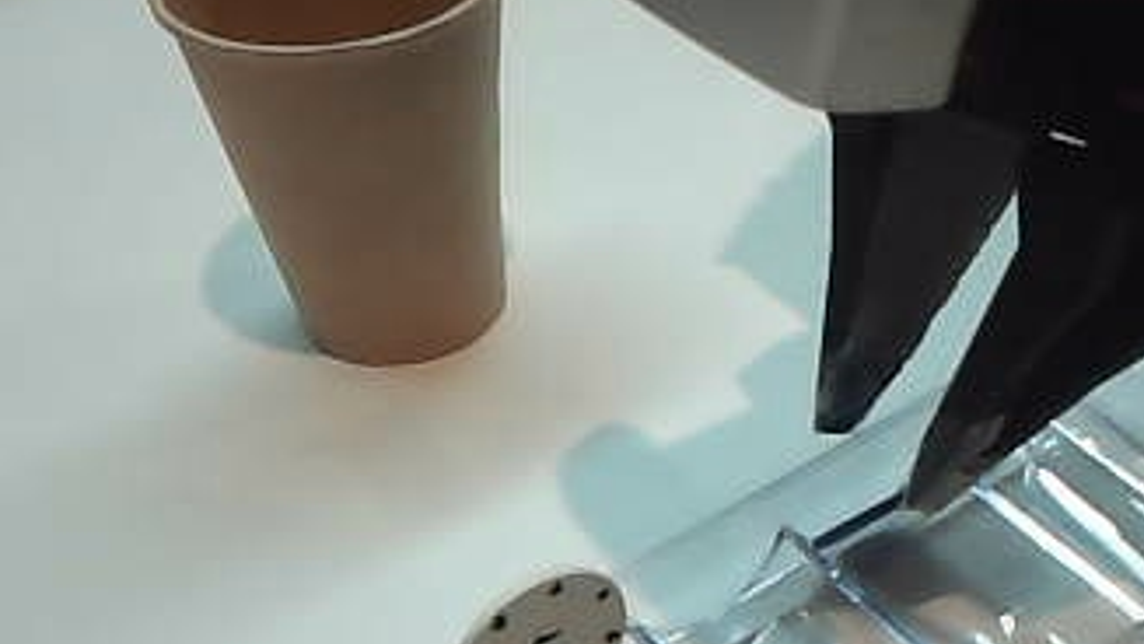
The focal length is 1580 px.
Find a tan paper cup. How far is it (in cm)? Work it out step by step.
Pixel: (292, 61)
Endpoints: (215, 129), (498, 129)
Span in pixels = 498 - 215 = 283 px
Actual span ≈ 6.2 cm
Distance = focal length × actual span / span in pixels = 1580 × 6.2 / 283 = 34.6 cm
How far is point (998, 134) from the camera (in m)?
0.299
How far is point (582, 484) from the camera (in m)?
0.360
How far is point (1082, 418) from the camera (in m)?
0.371
